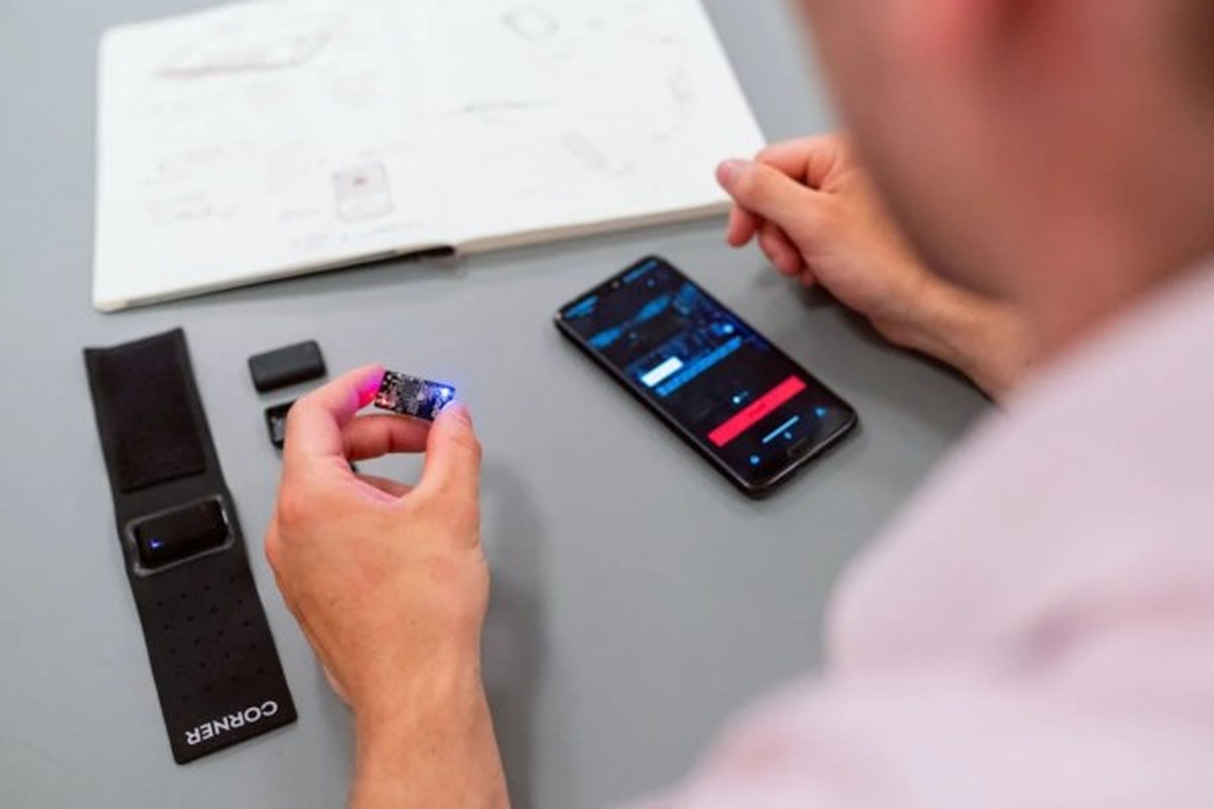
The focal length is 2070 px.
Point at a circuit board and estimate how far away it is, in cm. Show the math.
Pixel: (413, 397)
Edges: (379, 393), (454, 399)
Span in pixels = √((454 − 379)² + (399 − 393)²) = 75 px
Physical span ≈ 3.8 cm
Distance from the camera = focal length × physical span ÷ span in pixels = 2070 × 3.8 ÷ 75 = 104.9 cm
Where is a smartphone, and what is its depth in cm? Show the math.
Pixel: (707, 375)
Edges: (585, 294), (820, 452)
Span in pixels = √((820 − 585)² + (452 − 294)²) = 283 px
Physical span ≈ 14.8 cm
Distance from the camera = focal length × physical span ÷ span in pixels = 2070 × 14.8 ÷ 283 = 108.3 cm
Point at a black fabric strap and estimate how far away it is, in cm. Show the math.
Pixel: (183, 553)
Edges: (134, 342), (235, 743)
Span in pixels = √((235 − 134)² + (743 − 342)²) = 414 px
Physical span ≈ 20.6 cm
Distance from the camera = focal length × physical span ÷ span in pixels = 2070 × 20.6 ÷ 414 = 103.0 cm
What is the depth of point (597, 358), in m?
1.09
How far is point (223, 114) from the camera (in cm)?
122.4
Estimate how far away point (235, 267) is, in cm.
114.3
